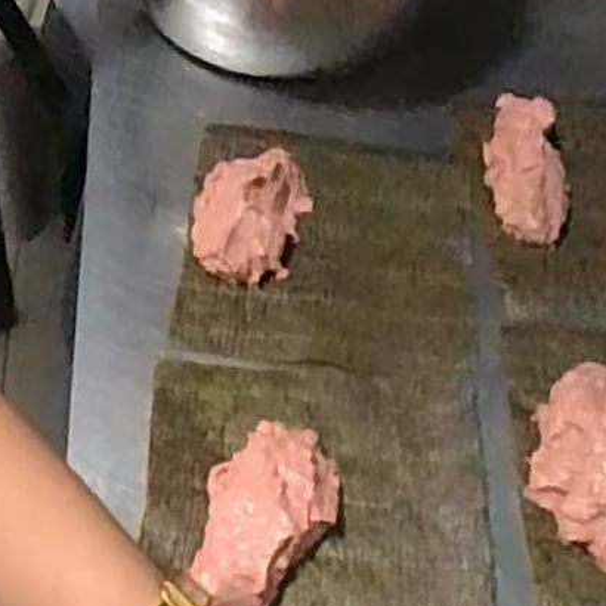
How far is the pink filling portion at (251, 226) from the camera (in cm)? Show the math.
Opposite edges: (252, 156), (252, 287)
Actual size ≈ 8.7 cm
Size in pixels = 287 − 156 = 131 px
Focal length ≈ 1000 px
Depth = focal length × actual size / size in pixels = 1000 × 8.7 / 131 = 66.4 cm
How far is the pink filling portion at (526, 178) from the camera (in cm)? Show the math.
Opposite edges: (511, 92), (536, 245)
Actual size ≈ 10.7 cm
Size in pixels = √((536 − 511)² + (245 − 92)²) = 155 px
Depth = focal length × actual size / size in pixels = 1000 × 10.7 / 155 = 69.0 cm
